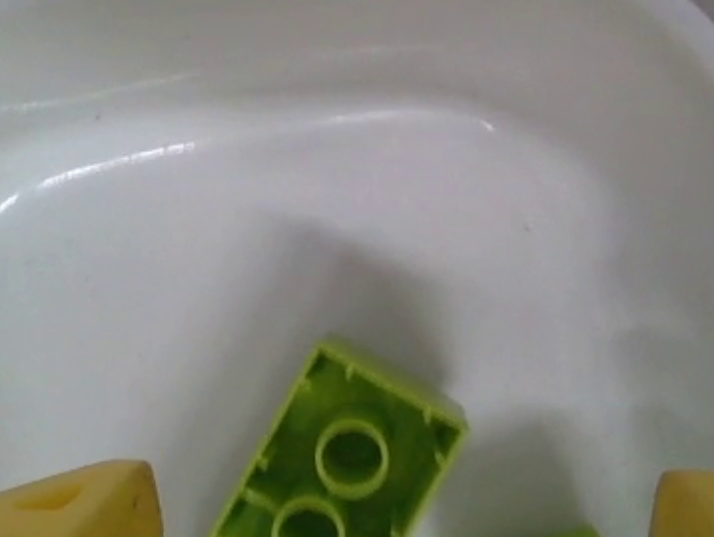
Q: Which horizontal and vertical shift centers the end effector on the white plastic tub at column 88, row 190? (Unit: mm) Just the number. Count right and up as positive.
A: -65, 8
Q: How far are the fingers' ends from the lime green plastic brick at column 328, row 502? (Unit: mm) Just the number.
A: 50
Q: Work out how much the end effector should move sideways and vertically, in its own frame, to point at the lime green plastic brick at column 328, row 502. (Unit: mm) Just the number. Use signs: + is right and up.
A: -14, -34
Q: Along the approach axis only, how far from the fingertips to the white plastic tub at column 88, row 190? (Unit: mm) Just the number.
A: 75
